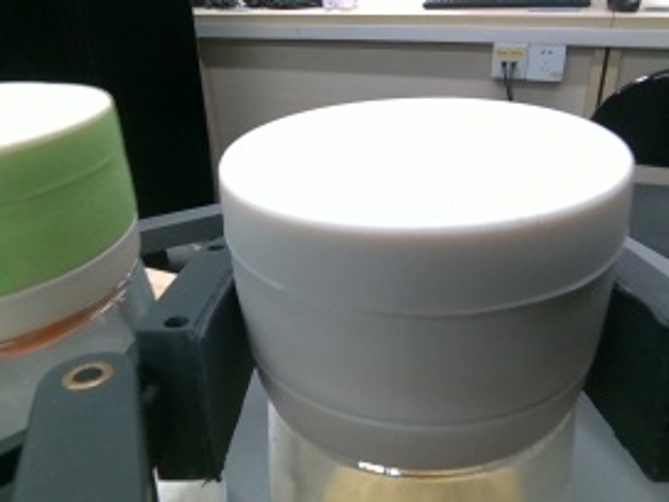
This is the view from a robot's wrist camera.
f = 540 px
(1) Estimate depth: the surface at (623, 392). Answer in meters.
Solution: 0.084 meters
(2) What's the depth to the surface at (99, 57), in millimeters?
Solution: 1362 millimeters
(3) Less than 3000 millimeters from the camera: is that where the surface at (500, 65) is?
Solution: yes
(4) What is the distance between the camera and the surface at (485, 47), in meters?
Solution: 1.373 meters
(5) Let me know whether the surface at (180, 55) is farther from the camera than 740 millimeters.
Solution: yes
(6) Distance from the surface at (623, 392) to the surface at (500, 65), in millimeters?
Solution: 1435 millimeters
